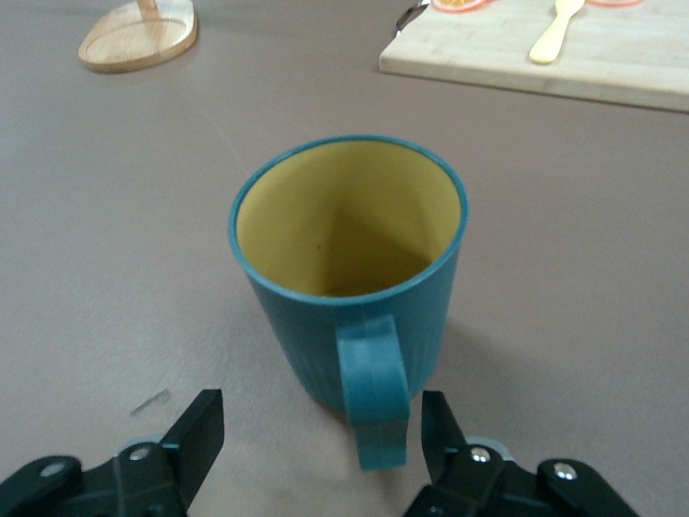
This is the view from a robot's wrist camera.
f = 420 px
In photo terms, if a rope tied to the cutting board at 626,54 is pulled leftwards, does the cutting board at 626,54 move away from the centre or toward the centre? toward the centre
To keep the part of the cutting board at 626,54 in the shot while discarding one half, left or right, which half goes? left
